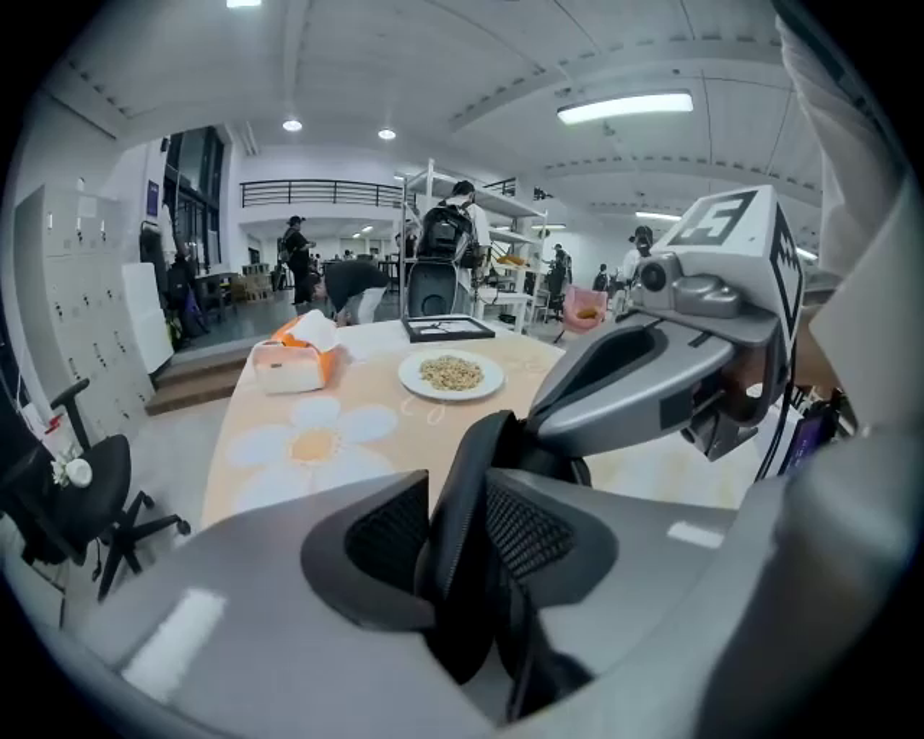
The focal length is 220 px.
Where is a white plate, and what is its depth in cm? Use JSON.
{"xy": [409, 373], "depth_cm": 30.6}
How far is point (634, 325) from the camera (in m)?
0.113
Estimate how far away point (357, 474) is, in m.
0.161
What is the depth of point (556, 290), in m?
3.704
